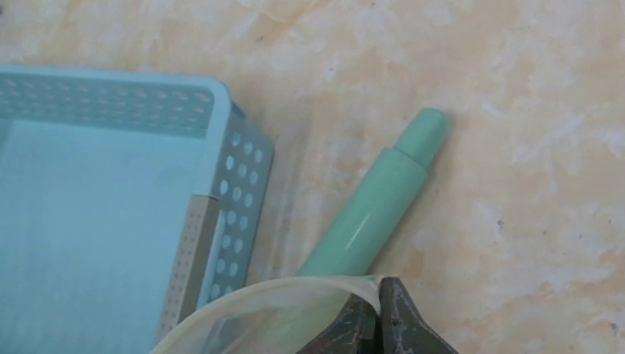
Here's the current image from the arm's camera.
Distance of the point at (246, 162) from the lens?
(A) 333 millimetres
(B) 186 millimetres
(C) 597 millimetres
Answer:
(A)
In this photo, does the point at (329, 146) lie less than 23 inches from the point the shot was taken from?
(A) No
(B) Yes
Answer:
(B)
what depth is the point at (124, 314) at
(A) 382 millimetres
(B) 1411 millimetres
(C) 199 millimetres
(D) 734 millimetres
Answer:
(A)
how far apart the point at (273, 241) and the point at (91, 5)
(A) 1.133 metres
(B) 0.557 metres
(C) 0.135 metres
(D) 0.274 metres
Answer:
(D)
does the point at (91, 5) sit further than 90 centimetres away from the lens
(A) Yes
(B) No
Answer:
(B)
